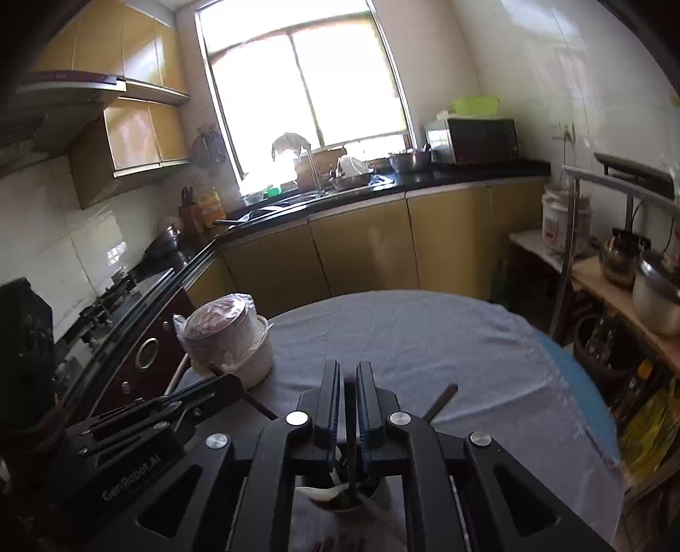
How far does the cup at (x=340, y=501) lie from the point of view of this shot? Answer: 18.9cm
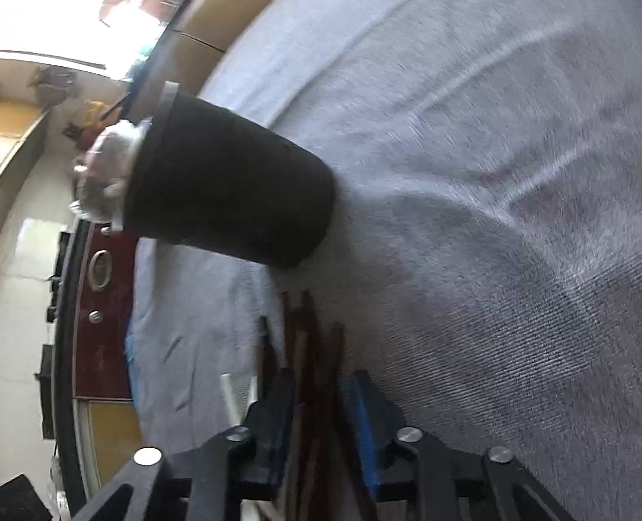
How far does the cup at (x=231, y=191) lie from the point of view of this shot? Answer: 11.9cm
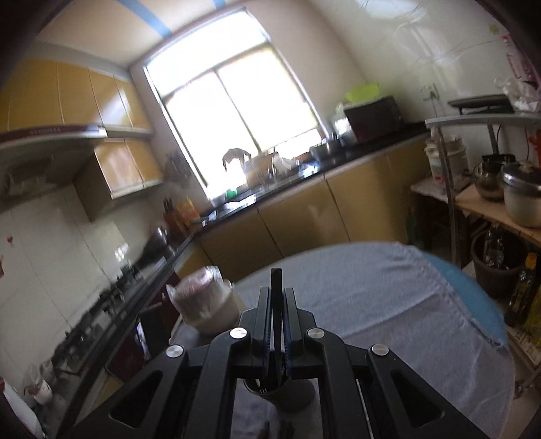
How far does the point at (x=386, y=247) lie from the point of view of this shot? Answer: 52.0cm
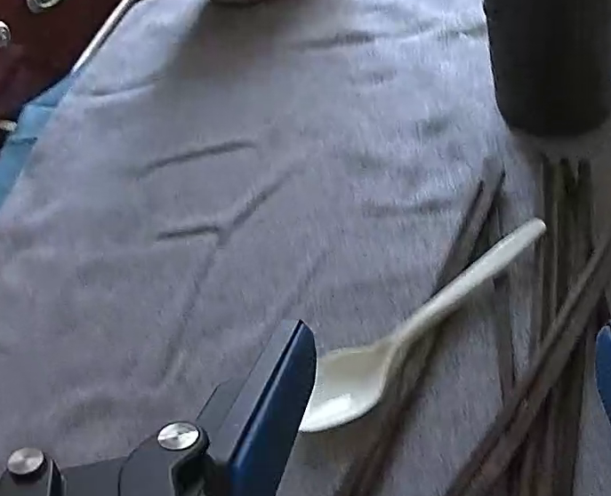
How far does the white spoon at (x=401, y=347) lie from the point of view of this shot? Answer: 23.1cm
